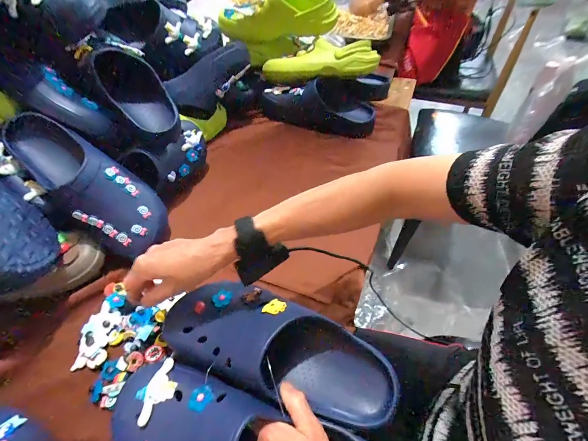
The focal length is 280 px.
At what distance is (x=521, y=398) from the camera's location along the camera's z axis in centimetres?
20.2

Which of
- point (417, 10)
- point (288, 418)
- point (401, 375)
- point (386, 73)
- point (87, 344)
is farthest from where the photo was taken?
point (417, 10)

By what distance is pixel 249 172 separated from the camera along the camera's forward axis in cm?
74.3

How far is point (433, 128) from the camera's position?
3.305 ft

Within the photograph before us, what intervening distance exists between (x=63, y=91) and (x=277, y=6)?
0.491 metres

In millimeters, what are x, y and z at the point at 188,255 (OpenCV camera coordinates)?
(-118, 39, 318)

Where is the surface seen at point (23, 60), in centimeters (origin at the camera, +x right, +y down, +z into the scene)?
(-44.2, -26.2, 46.4)

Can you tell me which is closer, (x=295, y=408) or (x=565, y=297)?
(x=565, y=297)

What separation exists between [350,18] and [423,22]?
0.394 metres

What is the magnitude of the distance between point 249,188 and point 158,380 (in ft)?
1.711

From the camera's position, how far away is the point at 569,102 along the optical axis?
743 mm

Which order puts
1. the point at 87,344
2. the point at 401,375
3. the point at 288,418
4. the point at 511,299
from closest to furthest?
the point at 511,299 < the point at 288,418 < the point at 87,344 < the point at 401,375

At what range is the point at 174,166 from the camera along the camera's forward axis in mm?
553

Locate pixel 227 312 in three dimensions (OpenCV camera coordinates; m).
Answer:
(-0.086, 0.119, 0.367)

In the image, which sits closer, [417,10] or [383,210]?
[383,210]

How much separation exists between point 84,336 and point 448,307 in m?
1.112

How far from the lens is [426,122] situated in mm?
1021

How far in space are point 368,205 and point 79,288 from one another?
0.465 meters

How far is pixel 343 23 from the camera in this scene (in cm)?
102.7

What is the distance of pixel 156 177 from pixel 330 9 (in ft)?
1.865

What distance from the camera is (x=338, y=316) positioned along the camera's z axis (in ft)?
1.460

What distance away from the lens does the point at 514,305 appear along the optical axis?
227 millimetres

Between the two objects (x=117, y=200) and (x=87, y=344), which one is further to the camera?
(x=117, y=200)
